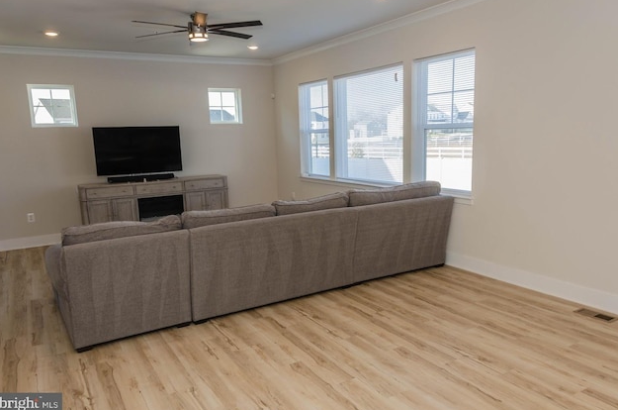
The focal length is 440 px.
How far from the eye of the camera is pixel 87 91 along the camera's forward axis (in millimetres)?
6057

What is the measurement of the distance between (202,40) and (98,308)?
266 centimetres

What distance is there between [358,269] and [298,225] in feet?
2.70

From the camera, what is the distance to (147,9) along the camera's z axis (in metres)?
4.17

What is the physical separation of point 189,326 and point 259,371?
902mm

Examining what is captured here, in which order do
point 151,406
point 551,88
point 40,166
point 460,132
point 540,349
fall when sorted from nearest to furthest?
point 151,406
point 540,349
point 551,88
point 460,132
point 40,166

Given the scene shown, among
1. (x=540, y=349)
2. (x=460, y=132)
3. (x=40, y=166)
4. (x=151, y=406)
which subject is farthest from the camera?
(x=40, y=166)

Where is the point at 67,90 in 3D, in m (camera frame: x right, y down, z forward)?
(-3.28, -1.55, 6.01)

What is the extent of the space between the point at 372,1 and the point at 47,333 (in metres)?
3.88

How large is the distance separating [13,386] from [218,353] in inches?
44.9

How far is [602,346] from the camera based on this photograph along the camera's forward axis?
277 cm

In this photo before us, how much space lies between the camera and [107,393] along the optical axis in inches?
95.2

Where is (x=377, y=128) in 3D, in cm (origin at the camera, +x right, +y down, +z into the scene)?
(85, -96, 550)

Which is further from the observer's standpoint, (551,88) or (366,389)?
(551,88)

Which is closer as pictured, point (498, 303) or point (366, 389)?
point (366, 389)

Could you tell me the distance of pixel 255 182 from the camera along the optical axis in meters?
7.51

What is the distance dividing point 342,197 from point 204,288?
1.42 metres

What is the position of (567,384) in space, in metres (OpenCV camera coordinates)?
(1.39, 0.96, 2.36)

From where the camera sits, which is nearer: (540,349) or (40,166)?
(540,349)

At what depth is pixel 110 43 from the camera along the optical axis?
558cm

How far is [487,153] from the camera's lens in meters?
4.08

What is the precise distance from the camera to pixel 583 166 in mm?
3362

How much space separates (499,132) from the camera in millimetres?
3955
